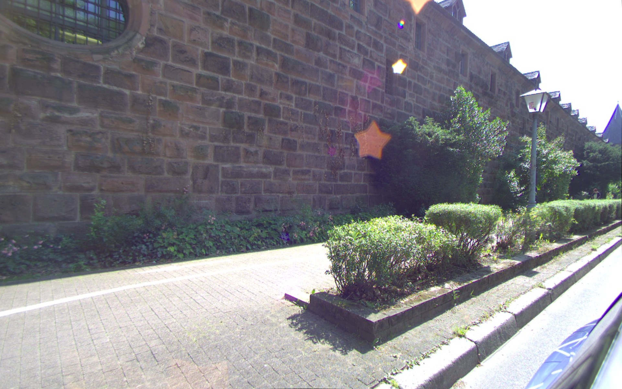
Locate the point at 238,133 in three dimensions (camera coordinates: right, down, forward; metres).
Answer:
(-1.68, -1.35, 7.87)

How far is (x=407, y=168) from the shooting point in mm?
10945

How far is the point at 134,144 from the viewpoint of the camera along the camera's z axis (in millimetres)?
6316

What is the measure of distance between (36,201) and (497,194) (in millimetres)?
19044

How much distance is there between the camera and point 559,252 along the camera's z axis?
656cm

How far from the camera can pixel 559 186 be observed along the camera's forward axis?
70.4ft

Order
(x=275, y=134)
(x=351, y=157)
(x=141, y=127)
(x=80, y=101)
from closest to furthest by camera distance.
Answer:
(x=80, y=101), (x=141, y=127), (x=275, y=134), (x=351, y=157)

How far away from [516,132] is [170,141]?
73.6 ft

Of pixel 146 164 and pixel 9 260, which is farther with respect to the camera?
pixel 146 164

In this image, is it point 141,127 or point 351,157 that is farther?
point 351,157

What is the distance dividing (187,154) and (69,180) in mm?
2173

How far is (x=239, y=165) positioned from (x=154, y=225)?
2.68 m

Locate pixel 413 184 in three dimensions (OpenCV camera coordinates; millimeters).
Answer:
(3598, -199, 10813)

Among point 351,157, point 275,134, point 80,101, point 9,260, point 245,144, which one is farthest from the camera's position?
point 351,157

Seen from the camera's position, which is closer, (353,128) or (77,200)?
(77,200)

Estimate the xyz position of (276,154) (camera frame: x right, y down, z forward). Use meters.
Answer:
(-0.80, -0.93, 8.64)

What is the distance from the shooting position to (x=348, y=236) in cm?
816

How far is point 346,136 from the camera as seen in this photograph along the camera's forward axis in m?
10.4

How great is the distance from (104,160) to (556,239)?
32.6 ft

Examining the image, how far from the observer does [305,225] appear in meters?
7.59

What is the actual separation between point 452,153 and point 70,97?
10.8 meters

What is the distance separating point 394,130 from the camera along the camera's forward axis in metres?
10.5

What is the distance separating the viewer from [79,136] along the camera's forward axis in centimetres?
575
